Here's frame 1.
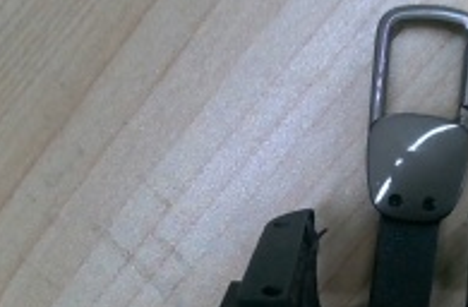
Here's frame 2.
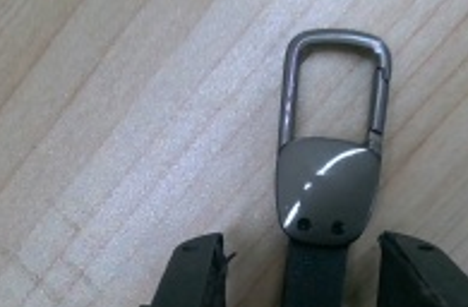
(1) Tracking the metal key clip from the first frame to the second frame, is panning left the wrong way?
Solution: no
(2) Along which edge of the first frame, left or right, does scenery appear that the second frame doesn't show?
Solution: left
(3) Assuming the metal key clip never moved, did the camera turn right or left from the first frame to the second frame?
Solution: right
